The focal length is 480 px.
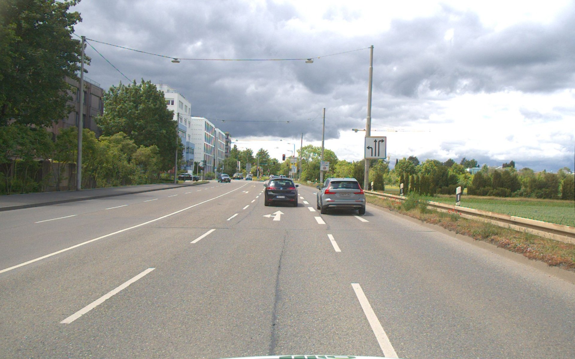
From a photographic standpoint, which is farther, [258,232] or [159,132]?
[159,132]

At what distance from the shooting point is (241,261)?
8716mm

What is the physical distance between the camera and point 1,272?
7.47 meters

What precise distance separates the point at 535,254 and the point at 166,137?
57.3m

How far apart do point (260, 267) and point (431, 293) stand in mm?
2978

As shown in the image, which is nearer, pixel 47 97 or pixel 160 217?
pixel 160 217

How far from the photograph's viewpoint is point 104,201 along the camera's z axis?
87.7 ft

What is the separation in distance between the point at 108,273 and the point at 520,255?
739cm

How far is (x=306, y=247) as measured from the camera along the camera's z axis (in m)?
10.6

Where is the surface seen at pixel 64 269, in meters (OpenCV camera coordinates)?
(-3.67, 1.43, 7.81)

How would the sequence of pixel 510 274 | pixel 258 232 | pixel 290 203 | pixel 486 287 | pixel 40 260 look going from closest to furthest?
pixel 486 287
pixel 510 274
pixel 40 260
pixel 258 232
pixel 290 203

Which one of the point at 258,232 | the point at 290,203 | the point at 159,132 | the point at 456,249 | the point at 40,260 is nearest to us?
the point at 40,260

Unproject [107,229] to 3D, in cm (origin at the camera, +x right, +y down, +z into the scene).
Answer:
(-510, 141, 1338)

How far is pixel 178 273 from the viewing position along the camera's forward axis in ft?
25.0

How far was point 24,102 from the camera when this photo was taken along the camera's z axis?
30.6 meters

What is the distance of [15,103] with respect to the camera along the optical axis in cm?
2897

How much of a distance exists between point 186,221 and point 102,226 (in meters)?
2.82

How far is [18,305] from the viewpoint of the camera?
5577mm

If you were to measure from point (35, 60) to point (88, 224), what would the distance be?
18.4m

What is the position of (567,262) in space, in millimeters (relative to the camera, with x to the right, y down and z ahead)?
(4424, 1310, 7760)

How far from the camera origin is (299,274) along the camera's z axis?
7.71m

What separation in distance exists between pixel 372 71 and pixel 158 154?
42.2 meters

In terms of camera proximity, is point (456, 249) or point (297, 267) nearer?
point (297, 267)
